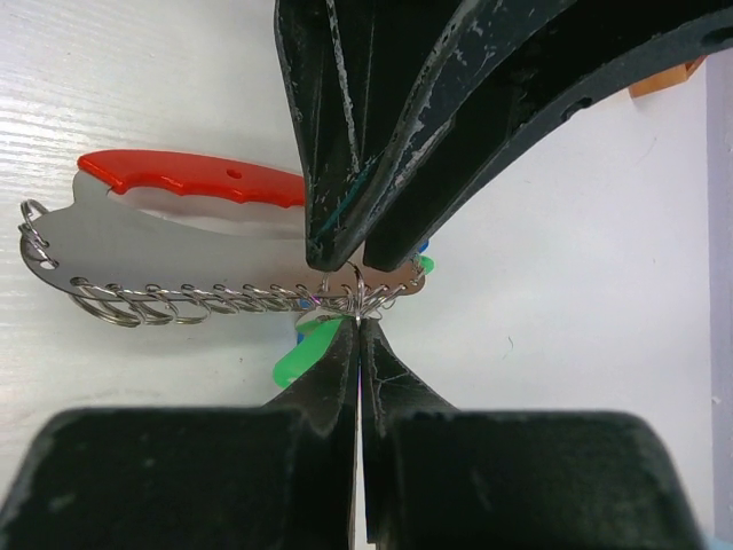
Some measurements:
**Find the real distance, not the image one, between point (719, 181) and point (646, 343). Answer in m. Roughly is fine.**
about 0.27 m

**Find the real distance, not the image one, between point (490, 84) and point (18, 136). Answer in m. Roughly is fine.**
about 0.17 m

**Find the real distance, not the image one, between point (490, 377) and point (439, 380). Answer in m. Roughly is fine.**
about 0.05 m

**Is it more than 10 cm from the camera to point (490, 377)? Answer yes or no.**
yes

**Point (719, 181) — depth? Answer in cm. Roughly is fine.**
about 55 cm

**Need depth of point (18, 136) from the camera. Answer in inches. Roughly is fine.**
about 6 in

